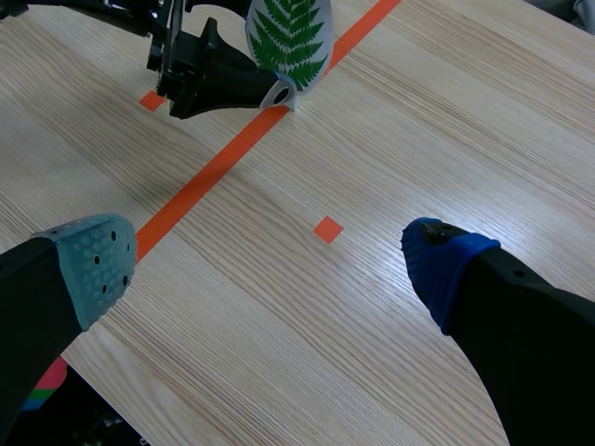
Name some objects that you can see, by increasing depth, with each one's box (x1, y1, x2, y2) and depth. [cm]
orange tape strip: [137, 0, 401, 262], 31.6 cm
orange tape square: [313, 216, 343, 243], 32.6 cm
orange tape square: [139, 90, 165, 112], 36.4 cm

